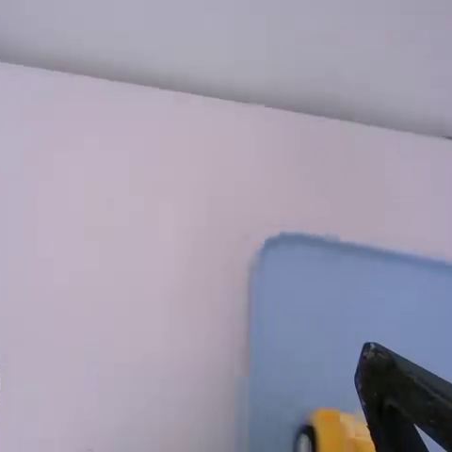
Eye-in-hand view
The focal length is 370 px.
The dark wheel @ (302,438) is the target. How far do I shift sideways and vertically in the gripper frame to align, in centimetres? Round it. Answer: right 7 / down 13
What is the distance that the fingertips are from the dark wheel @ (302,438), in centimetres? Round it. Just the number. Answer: 16
